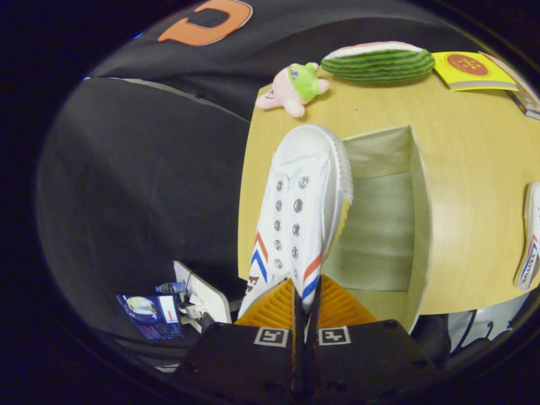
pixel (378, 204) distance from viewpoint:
297 mm
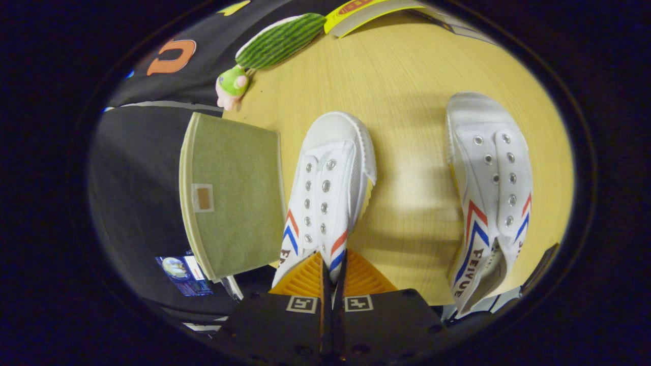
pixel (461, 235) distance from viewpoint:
145 mm
